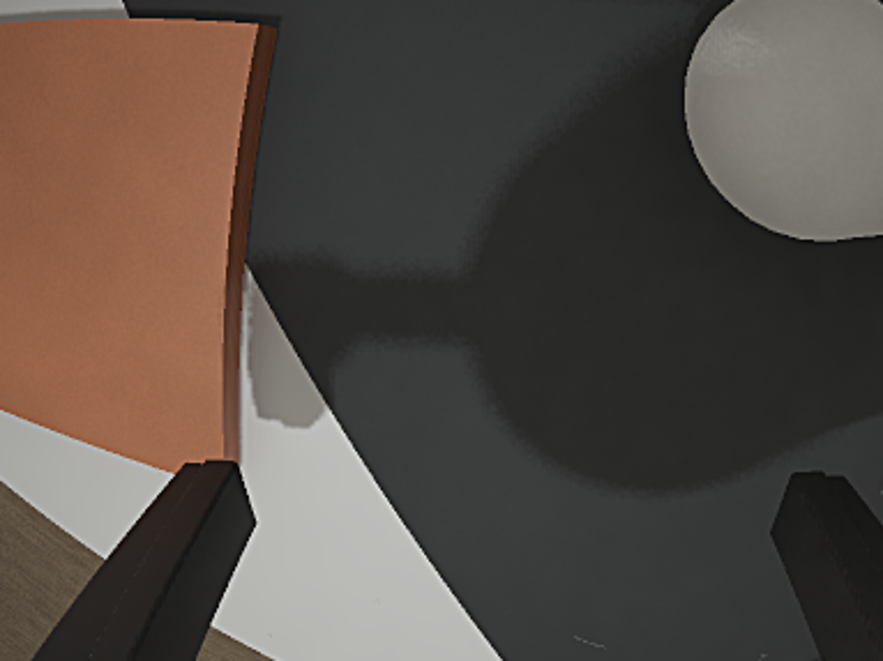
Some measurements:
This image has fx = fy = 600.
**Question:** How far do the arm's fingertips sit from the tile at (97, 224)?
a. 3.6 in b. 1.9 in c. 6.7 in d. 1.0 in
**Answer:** a

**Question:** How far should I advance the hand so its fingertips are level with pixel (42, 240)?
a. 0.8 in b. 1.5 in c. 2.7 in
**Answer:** a

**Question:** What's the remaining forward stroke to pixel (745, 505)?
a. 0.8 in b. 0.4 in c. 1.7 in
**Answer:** a

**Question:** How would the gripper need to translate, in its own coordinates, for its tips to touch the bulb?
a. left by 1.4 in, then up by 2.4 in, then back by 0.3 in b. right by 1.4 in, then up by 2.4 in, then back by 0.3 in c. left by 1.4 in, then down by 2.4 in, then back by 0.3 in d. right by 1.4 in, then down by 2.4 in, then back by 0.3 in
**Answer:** b

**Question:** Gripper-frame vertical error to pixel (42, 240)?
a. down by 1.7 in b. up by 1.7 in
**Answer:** b

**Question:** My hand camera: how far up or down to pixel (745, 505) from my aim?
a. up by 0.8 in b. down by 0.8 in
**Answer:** b

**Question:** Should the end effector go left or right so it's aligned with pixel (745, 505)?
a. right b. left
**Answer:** a

